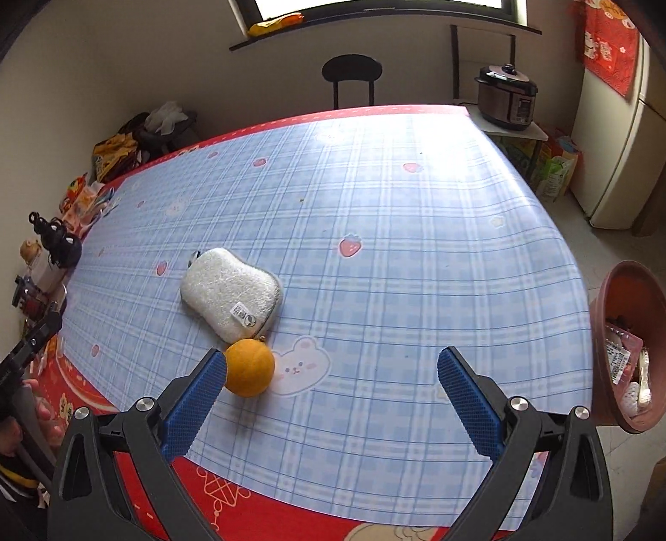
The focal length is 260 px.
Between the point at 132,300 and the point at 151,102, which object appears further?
the point at 151,102

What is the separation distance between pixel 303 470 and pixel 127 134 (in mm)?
1542

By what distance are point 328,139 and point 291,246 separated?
246mm

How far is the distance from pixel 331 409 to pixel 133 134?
150.1 centimetres

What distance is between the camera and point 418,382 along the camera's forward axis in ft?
0.660

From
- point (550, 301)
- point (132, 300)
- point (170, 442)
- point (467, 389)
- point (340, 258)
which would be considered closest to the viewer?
point (170, 442)

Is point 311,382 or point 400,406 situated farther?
point 311,382

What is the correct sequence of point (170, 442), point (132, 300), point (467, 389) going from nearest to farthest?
point (170, 442) < point (467, 389) < point (132, 300)

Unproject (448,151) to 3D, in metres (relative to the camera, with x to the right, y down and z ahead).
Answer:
(0.180, -0.186, 0.350)

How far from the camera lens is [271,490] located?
0.169 m

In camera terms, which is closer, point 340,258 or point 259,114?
point 340,258

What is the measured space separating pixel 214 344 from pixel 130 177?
83.1cm

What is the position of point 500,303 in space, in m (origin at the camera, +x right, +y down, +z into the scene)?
(0.158, 0.031, 0.210)

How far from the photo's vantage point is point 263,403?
219 millimetres

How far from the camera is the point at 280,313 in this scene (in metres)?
0.268

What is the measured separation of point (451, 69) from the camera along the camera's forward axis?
93.4cm

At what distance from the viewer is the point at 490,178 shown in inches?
11.36

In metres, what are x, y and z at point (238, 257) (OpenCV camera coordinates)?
(-0.120, -0.017, 0.316)

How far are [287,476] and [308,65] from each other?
143.2 cm

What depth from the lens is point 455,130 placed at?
0.379m

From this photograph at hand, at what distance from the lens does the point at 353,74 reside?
78.1cm

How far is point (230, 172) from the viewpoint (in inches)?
17.97
